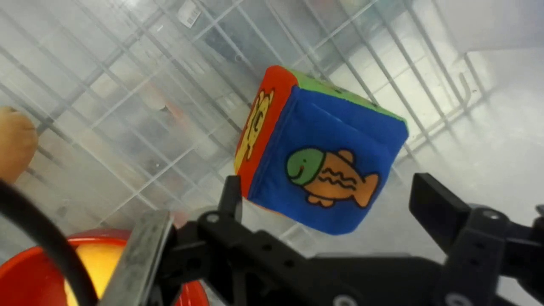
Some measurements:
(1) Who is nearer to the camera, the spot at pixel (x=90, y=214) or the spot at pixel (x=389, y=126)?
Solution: The closer one is the spot at pixel (x=389, y=126).
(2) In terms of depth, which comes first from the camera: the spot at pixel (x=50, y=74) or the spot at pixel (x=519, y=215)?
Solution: Closer: the spot at pixel (x=50, y=74)
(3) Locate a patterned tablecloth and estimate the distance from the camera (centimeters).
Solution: This photo doesn't show any patterned tablecloth.
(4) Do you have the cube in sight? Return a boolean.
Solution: True
